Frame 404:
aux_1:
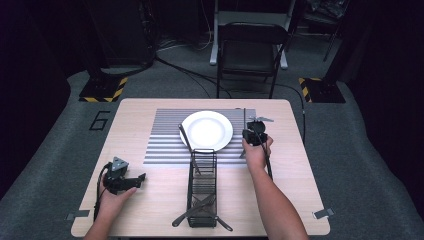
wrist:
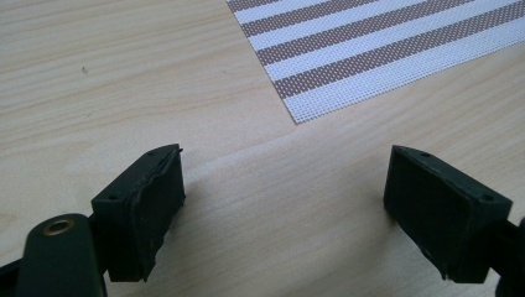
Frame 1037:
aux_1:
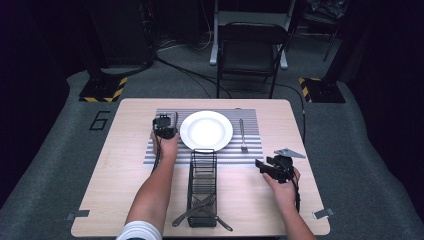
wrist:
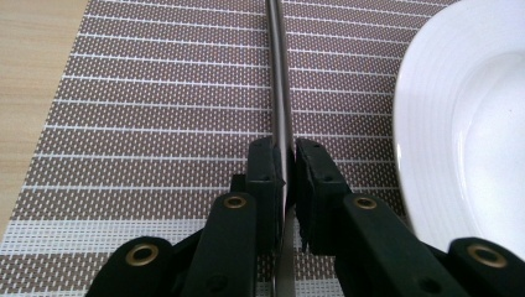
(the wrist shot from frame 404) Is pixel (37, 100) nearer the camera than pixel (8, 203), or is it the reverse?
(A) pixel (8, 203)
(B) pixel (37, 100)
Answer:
(A)
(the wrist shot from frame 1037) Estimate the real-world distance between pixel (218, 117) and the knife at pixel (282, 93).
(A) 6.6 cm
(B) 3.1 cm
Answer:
(B)
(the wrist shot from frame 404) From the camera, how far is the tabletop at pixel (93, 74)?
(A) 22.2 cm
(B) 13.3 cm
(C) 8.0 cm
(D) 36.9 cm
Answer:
(B)
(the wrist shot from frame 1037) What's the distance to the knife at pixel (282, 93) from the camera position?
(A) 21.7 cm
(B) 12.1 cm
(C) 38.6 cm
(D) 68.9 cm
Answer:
(B)
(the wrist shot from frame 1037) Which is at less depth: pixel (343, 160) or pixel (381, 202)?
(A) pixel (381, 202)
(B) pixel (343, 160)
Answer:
(A)
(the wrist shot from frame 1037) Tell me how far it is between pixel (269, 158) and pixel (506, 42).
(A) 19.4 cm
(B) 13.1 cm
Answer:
(B)
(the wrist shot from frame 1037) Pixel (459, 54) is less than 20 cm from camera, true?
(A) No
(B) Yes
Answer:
(B)
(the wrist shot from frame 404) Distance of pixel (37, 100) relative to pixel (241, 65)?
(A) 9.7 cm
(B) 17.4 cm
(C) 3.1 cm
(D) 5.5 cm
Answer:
(A)
